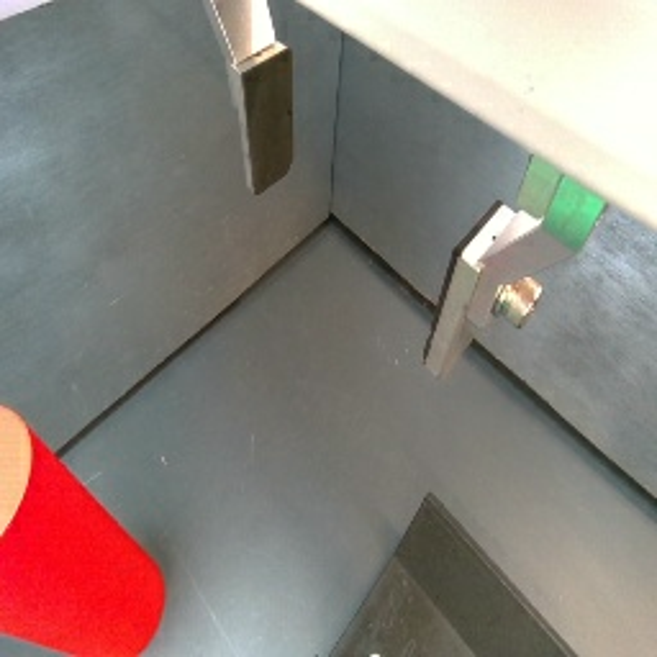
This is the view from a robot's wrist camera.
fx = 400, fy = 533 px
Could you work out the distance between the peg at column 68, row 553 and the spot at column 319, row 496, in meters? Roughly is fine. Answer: The direct distance between the peg at column 68, row 553 and the spot at column 319, row 496 works out to 0.17 m.
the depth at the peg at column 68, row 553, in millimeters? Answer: The z-distance from the camera to the peg at column 68, row 553 is 158 mm.
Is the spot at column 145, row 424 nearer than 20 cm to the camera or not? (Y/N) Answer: N.
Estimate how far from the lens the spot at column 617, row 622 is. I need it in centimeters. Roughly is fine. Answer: The depth of the spot at column 617, row 622 is 25 cm.
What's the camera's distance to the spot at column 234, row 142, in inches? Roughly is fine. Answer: From the viewpoint of this photo, the spot at column 234, row 142 is 14 in away.
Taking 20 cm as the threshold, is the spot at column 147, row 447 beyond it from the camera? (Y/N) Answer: Y.
